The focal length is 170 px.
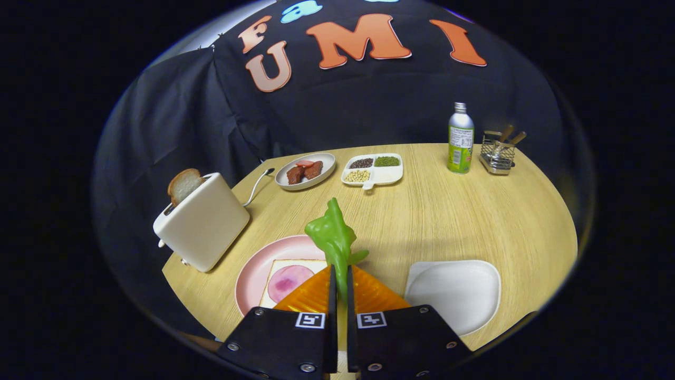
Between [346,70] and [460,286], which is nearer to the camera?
[460,286]

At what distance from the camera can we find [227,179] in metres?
0.925

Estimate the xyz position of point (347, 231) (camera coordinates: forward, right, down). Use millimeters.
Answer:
(162, 4, 38)

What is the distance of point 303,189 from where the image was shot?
47.5 cm

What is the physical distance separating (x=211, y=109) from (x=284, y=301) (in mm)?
1191

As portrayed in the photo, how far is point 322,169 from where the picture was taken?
0.537m

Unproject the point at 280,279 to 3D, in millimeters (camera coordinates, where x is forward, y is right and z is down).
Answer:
(215, -91, 139)

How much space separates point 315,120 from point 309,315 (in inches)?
33.43

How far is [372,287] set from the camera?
0.103 metres

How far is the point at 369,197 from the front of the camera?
0.380 meters

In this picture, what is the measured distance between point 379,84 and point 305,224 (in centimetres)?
61.7

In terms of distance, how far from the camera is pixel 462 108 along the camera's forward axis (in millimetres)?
258

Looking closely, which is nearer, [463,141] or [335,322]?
[335,322]

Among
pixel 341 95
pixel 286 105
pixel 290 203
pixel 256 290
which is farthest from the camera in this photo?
pixel 286 105

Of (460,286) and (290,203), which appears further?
(290,203)

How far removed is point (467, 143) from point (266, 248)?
0.479 metres

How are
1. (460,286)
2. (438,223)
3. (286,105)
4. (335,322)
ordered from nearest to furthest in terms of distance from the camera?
(335,322)
(460,286)
(438,223)
(286,105)

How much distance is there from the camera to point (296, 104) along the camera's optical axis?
0.712m

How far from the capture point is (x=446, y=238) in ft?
0.784

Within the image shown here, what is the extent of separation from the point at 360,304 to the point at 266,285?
0.665 feet

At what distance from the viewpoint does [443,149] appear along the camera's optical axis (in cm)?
48.6

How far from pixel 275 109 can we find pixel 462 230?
994 mm

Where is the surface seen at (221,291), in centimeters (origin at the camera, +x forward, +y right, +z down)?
(22.8, -24.3, 21.5)
